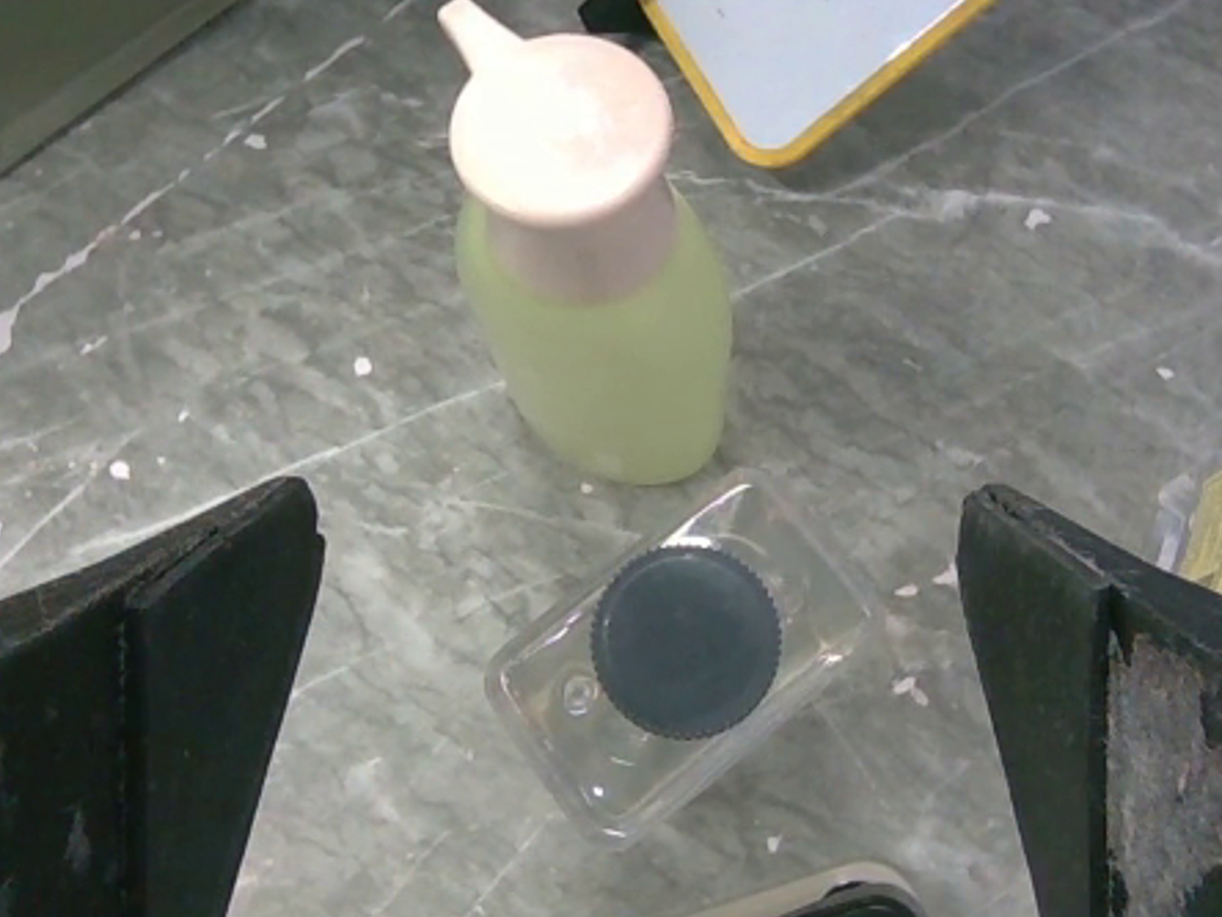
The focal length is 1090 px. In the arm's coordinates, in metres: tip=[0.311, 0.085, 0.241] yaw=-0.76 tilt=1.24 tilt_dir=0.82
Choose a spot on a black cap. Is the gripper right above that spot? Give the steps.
Black cap: at (686, 634)
Spot straight below the gripper: (666, 566)
Error right in the picture ~ 0.004 m
Error up in the picture ~ -0.013 m
Picture right, in the arm's axes = (cos(yaw), sin(yaw)) = (cos(-0.76), sin(-0.76)) = (0.725, -0.689)
Picture up, in the arm's axes = (-sin(yaw), cos(yaw)) = (0.689, 0.725)
Move = error right * picture right + error up * picture up = 0.004 * (0.725, -0.689) + (-0.013) * (0.689, 0.725) = (-0.006, -0.012) m
Target = tip + move = (0.311, 0.085) + (-0.006, -0.012) = (0.305, 0.073) m
Distance to move = sqrt((-0.006)**2 + (-0.012)**2) = 0.013 m
Lined up (within 0.02 m)? 0.013 < 0.02, so yes
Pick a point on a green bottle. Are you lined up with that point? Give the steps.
Green bottle: at (593, 276)
Spot straight below the gripper: (666, 566)
Error right in the picture ~ -0.018 m
Error up in the picture ~ 0.071 m
Picture right, in the arm's axes = (cos(yaw), sin(yaw)) = (cos(-0.76), sin(-0.76)) = (0.725, -0.689)
Picture up, in the arm's axes = (-sin(yaw), cos(yaw)) = (0.689, 0.725)
Move = error right * picture right + error up * picture up = -0.018 * (0.725, -0.689) + 0.071 * (0.689, 0.725) = (0.036, 0.064) m
Target = tip + move = (0.311, 0.085) + (0.036, 0.064) = (0.347, 0.149) m
Distance to move = sqrt(0.036**2 + 0.064**2) = 0.073 m
Lined up (within 0.02 m)? 0.073 >= 0.02, so no
